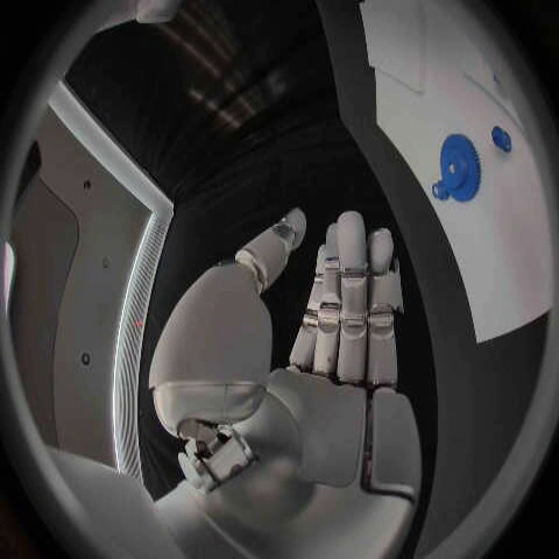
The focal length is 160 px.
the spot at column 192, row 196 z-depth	131.1 centimeters
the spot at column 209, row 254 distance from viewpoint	100.1 centimeters
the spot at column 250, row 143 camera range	108.8 centimeters
